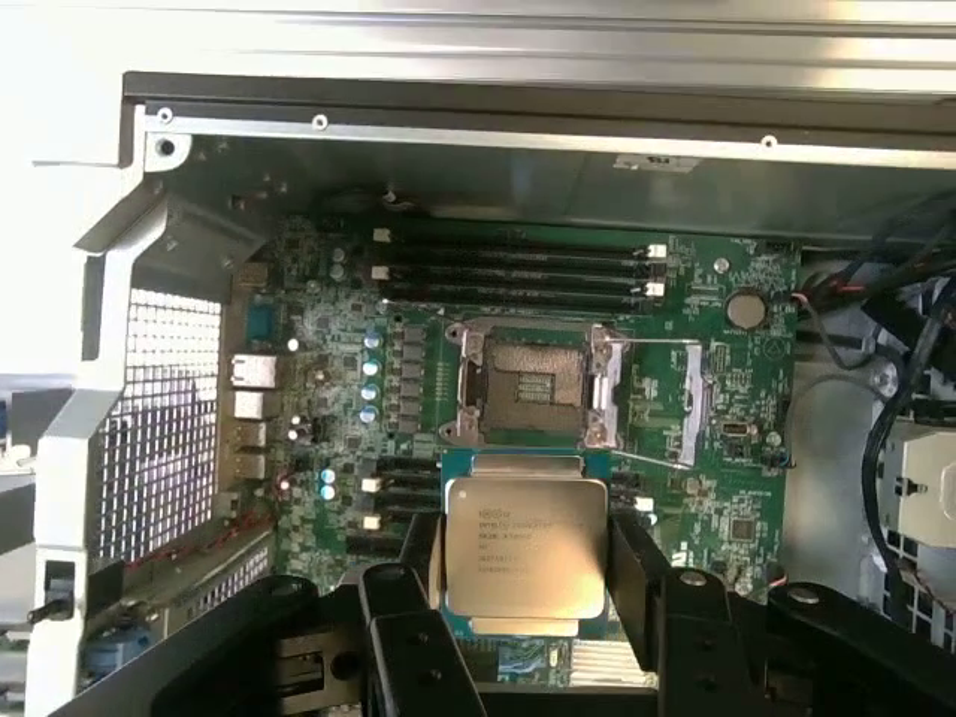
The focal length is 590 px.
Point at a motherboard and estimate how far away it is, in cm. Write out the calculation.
Pixel: (426, 357)
Endpoints: (226, 435), (785, 469)
Size in the image = sqrt((785 - 226)^2 + (469 - 435)^2) = 560 px
Actual size ≈ 30.4 cm
Distance from the camera = focal length * actual size / size in the image = 590 * 30.4 / 560 = 32.0 cm
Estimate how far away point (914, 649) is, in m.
0.082
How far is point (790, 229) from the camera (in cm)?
30.3
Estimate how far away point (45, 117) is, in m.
0.188
